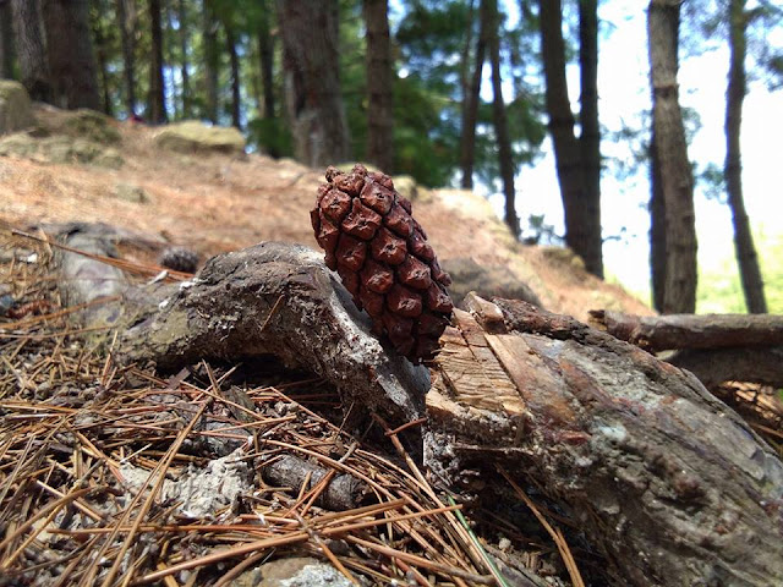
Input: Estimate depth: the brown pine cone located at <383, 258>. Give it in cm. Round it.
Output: 28 centimetres
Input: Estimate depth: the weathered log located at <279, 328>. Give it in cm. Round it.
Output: 31 centimetres
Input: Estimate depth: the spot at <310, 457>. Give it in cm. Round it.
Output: 28 centimetres
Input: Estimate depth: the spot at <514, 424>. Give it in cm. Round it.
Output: 25 centimetres
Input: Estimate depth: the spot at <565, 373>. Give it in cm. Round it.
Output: 25 centimetres
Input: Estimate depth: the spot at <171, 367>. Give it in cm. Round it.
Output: 34 centimetres
